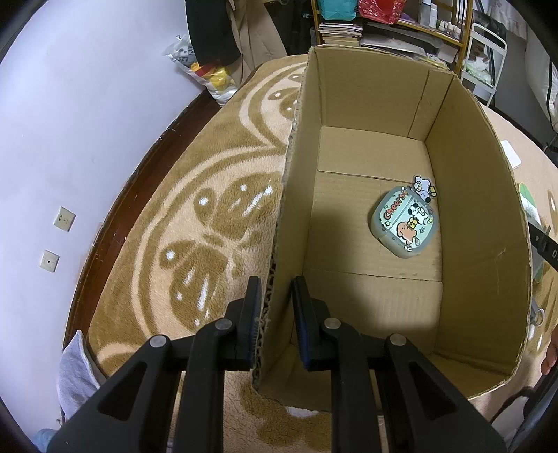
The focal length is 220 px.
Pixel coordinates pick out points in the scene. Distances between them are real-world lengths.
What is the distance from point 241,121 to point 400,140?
22.4 centimetres

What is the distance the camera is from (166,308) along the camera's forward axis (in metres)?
0.206

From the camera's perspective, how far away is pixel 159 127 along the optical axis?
2.841 ft

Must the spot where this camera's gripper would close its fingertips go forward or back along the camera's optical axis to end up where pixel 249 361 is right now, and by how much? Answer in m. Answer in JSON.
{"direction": "back", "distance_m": 0.067}

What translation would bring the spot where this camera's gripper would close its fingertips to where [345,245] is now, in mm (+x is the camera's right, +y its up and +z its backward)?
(62, 19, -52)

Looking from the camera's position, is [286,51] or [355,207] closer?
[355,207]

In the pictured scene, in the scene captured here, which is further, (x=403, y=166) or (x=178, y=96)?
(x=178, y=96)

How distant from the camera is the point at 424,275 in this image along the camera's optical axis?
157 mm

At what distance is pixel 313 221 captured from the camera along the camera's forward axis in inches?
7.72

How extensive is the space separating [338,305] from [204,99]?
1.219 m

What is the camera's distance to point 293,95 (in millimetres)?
298

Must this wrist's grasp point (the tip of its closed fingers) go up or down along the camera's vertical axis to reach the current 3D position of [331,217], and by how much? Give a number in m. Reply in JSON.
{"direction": "up", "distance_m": 0.044}

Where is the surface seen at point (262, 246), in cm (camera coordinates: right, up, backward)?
(-1.2, -1.8, -20.6)

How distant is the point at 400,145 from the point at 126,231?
107.5 cm

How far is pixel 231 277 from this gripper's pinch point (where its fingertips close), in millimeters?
84

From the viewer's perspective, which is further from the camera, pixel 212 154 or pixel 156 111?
pixel 156 111

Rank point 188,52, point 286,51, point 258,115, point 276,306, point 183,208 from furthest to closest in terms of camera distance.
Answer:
point 286,51 > point 188,52 > point 258,115 > point 183,208 > point 276,306

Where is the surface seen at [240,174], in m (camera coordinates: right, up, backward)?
(-0.042, 0.065, -0.253)

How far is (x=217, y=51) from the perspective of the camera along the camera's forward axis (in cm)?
65.5

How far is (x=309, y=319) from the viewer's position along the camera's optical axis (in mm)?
79

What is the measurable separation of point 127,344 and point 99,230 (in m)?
0.868

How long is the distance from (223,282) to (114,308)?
6.93 inches

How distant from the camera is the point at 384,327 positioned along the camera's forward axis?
150mm

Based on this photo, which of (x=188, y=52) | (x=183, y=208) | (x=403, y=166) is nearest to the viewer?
(x=403, y=166)

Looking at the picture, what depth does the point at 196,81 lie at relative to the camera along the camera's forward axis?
0.895 metres

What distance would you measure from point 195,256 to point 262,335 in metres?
0.166

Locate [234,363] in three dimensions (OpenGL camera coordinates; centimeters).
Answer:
(-1.4, -4.7, -6.3)
